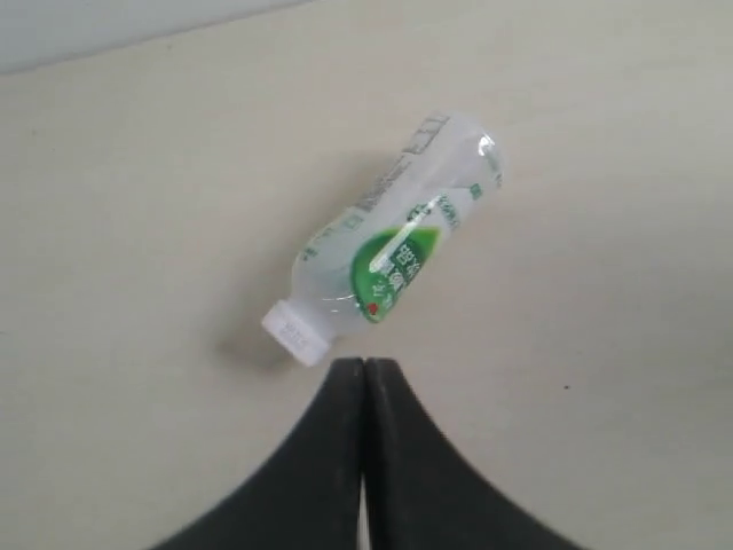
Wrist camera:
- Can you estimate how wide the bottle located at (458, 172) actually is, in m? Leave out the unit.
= 0.055
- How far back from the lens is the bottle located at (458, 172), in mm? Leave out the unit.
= 330
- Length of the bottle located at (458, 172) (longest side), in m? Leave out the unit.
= 0.171
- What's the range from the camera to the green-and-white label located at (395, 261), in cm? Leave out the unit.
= 31.8
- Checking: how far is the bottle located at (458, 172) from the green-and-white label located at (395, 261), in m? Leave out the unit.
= 0.065
